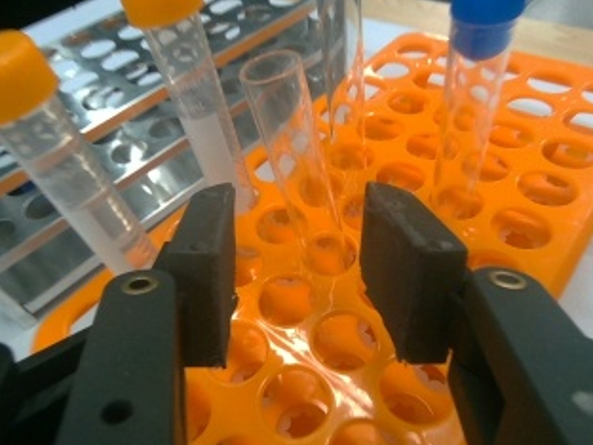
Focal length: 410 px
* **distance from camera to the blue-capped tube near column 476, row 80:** 11cm
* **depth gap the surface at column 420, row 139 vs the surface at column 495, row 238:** 4cm
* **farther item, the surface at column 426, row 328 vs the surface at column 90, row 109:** The surface at column 90, row 109
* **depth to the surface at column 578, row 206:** 14cm
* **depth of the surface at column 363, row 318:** 12cm
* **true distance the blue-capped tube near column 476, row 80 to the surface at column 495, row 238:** 6cm
